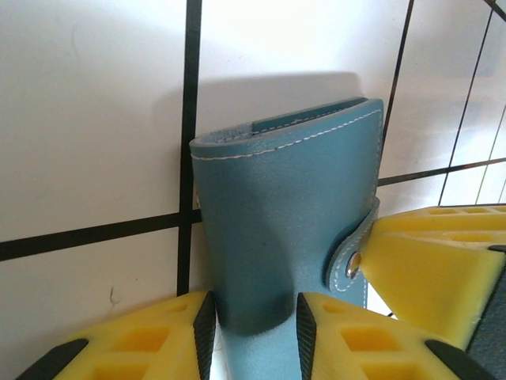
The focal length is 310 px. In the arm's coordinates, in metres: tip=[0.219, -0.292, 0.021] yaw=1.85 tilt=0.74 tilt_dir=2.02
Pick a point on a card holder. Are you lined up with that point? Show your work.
Card holder: pixel (276, 222)
Spot straight below the gripper: (256, 305)
Gap right in the picture ≈ 0.001 m
Gap up in the picture ≈ 0.029 m
Picture right, in the arm's axes = (cos(yaw), sin(yaw)) = (cos(1.85), sin(1.85)) = (-0.276, 0.961)
Picture up, in the arm's axes = (-sin(yaw), cos(yaw)) = (-0.961, -0.276)
Move = gap right · picture right + gap up · picture up = 0.001 · (-0.276, 0.961) + 0.029 · (-0.961, -0.276) = (-0.028, -0.007) m
Goal = tip + move = (0.219, -0.292) + (-0.028, -0.007) = (0.191, -0.299) m
Distance to move = √((-0.028)² + (-0.007)²) = 0.029 m
Lined up (within 0.02 m)? 0.029 ≥ 0.02, so no
